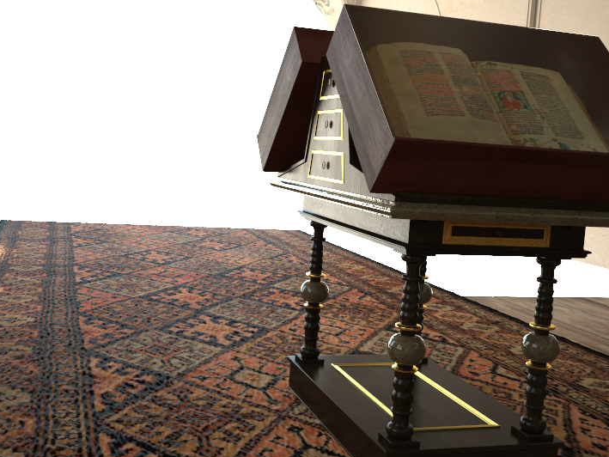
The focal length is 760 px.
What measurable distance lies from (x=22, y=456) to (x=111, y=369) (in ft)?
4.12

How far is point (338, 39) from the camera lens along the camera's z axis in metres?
3.14

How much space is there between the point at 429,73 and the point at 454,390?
175 cm

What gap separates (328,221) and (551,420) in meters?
1.62

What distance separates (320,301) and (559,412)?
1.45 m

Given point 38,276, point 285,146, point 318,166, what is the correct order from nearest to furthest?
point 318,166, point 285,146, point 38,276

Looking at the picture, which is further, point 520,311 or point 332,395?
point 520,311

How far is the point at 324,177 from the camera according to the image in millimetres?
3542

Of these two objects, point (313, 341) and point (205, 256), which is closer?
point (313, 341)

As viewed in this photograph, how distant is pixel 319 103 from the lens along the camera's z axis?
3.65 meters

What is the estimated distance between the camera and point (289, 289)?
23.9 ft

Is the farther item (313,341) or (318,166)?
(313,341)

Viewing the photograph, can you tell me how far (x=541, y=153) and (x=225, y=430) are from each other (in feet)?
6.28

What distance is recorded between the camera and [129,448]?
330 centimetres

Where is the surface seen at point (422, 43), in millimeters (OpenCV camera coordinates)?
(473, -744, 3053)

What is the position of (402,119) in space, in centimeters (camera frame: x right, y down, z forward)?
(35, -38, 269)

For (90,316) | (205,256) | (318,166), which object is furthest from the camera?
(205,256)

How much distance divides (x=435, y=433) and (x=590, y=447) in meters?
0.98

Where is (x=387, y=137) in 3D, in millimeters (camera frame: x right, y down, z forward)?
(289, -315, 2648)

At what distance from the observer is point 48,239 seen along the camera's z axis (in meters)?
9.40

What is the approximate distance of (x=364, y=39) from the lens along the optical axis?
9.71 ft

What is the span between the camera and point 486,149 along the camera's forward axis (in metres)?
2.72

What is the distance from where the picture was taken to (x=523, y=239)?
3.12 meters
